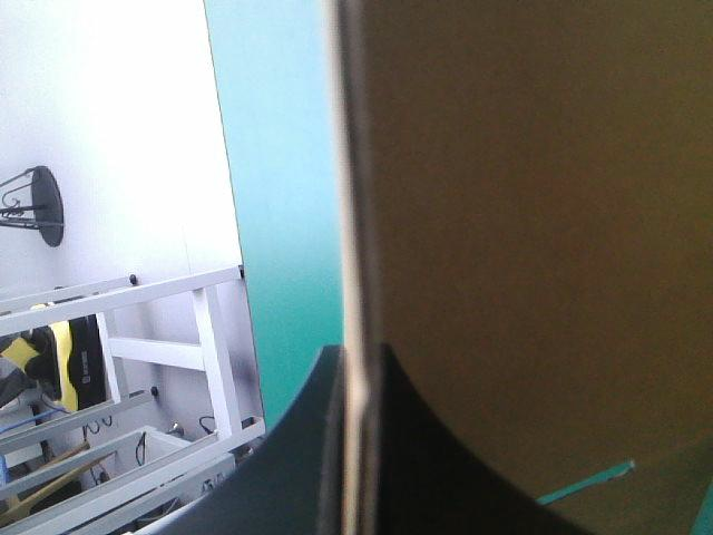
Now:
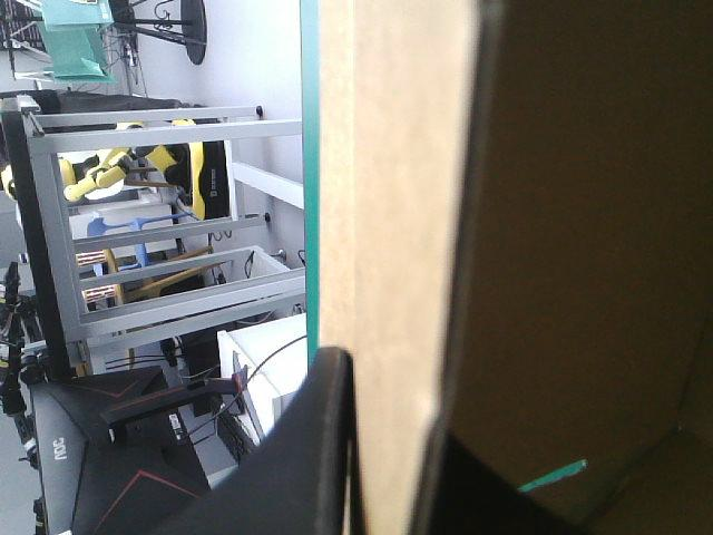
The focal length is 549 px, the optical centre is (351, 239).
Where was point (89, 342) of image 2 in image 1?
out of view
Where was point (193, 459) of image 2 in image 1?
out of view
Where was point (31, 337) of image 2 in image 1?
out of view
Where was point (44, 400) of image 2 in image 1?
out of view
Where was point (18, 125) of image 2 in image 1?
out of view
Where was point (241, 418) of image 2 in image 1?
out of view
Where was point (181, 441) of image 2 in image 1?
out of view
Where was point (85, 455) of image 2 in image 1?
out of view
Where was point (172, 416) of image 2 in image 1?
out of view
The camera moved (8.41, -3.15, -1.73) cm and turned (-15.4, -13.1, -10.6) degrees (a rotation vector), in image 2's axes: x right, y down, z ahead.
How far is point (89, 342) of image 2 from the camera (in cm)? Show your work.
Match in image 1: out of view, so can't triangulate
Estimated depth ≈ 161.4 cm
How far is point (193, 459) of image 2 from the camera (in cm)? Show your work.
Match in image 1: out of view, so can't triangulate
Estimated depth ≈ 124.7 cm
